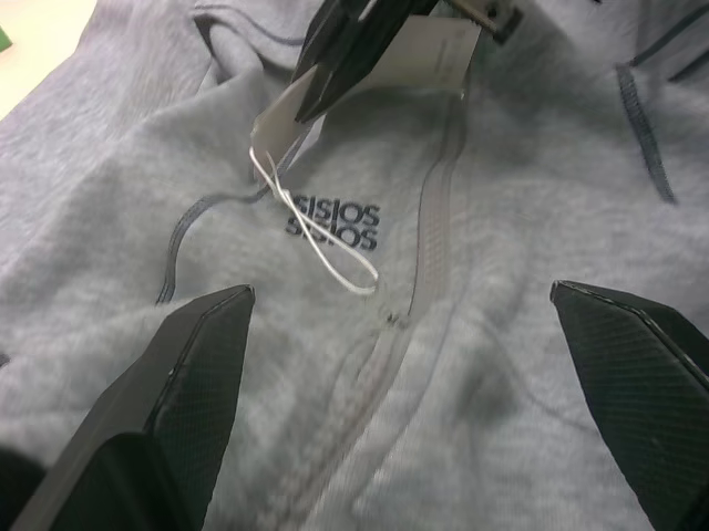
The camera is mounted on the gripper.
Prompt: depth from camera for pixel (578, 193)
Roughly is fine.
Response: about 0.16 m

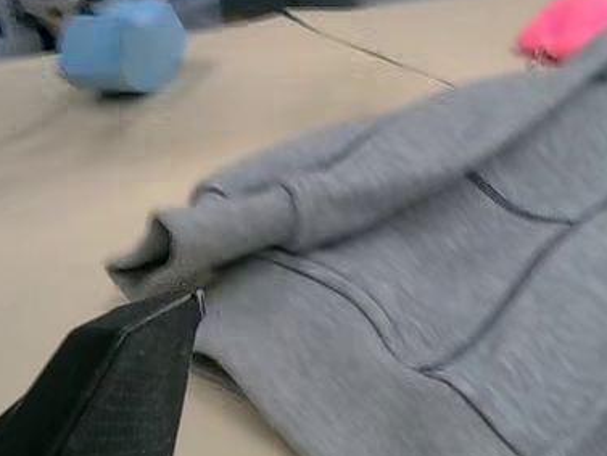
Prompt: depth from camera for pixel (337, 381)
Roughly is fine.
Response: about 0.21 m

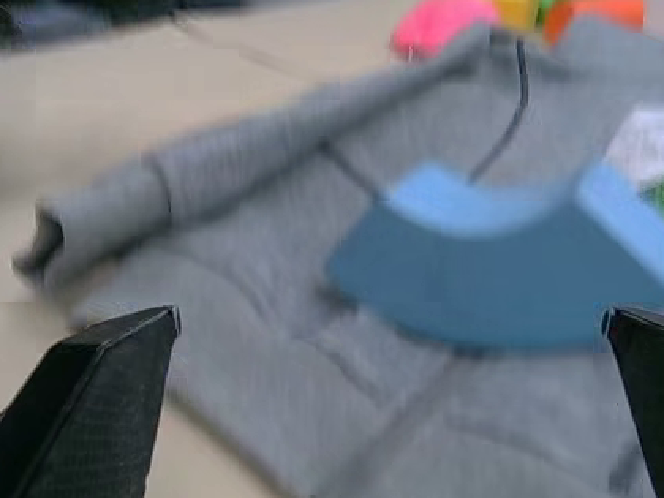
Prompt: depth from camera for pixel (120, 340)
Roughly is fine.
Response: about 0.08 m

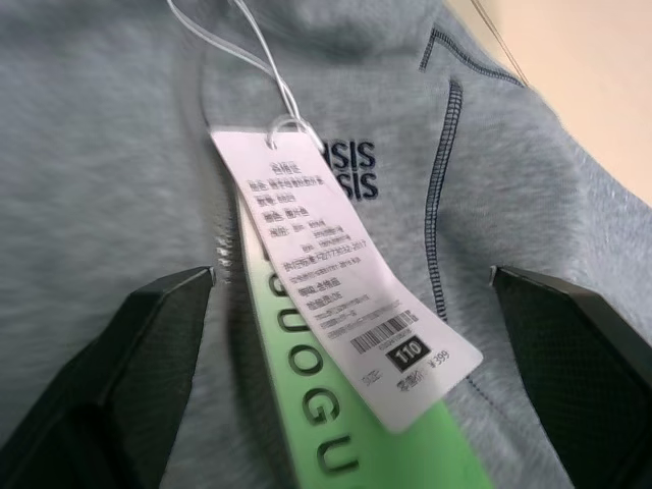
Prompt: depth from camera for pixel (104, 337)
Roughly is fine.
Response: about 0.07 m

